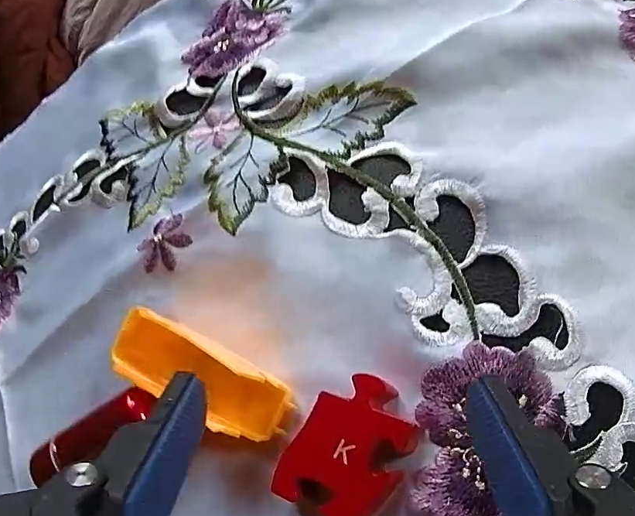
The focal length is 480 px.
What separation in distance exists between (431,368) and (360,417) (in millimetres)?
27

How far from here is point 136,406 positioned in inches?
5.98

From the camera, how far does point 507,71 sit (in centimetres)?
17.0

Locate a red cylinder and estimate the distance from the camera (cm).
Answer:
[85, 435], 15.2 cm

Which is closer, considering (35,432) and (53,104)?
(35,432)

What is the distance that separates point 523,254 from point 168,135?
174 mm

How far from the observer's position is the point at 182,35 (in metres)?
0.257

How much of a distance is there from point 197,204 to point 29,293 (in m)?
0.115

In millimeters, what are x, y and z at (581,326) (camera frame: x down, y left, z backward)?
(21, -80, -127)

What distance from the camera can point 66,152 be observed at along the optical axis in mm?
258

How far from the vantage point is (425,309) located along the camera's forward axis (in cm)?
14.9

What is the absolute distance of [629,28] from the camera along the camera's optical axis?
15.6cm

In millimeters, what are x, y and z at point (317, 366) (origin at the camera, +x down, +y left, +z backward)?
(36, 0, -156)

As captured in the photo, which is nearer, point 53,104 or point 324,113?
point 324,113

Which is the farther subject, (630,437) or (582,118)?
(582,118)

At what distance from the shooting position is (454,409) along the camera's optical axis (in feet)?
0.437

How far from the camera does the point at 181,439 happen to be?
0.095 metres

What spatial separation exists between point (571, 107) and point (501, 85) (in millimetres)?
30
